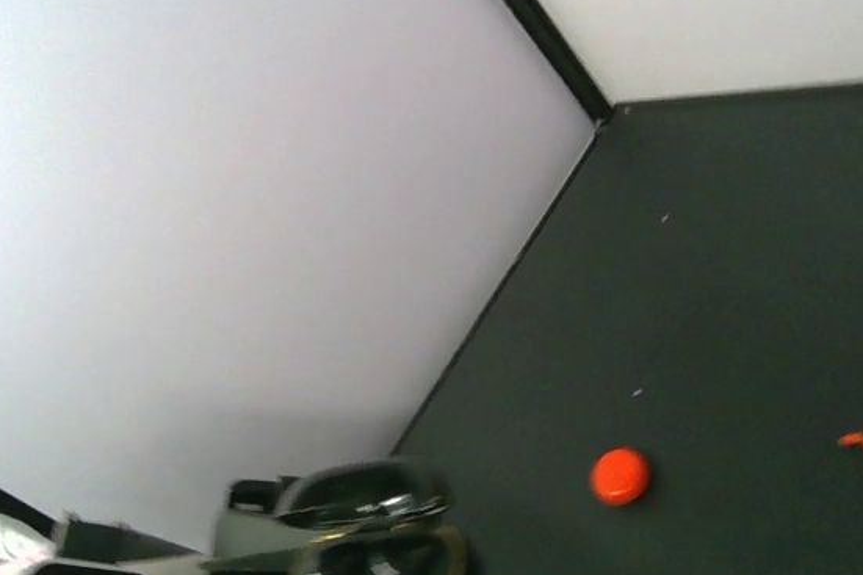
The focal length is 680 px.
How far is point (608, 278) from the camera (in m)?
0.780
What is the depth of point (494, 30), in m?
0.918
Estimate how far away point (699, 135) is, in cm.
83.3
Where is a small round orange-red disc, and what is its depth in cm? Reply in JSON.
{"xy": [621, 475], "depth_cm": 58.9}
